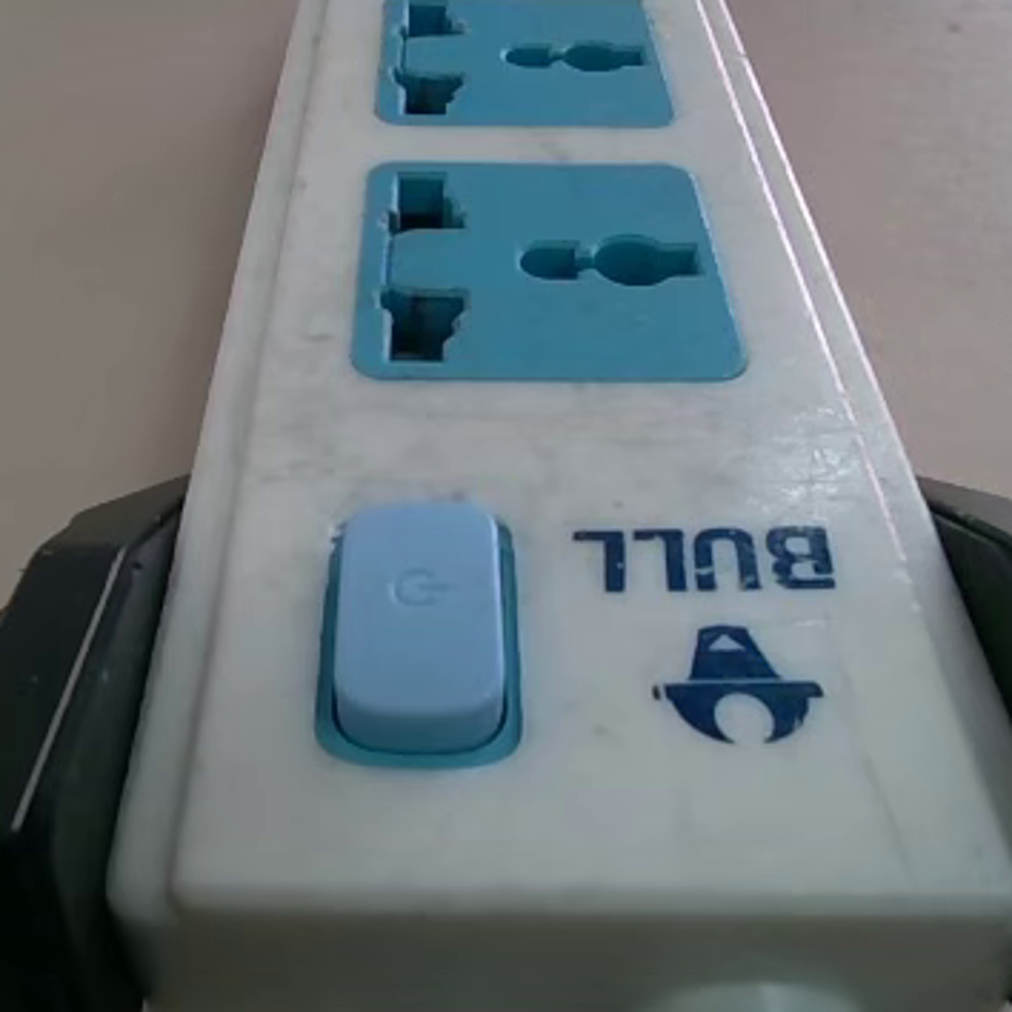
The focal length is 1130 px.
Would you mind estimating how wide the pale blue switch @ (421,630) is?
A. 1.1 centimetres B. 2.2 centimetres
A.
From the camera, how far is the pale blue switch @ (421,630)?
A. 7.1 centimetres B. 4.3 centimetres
A.
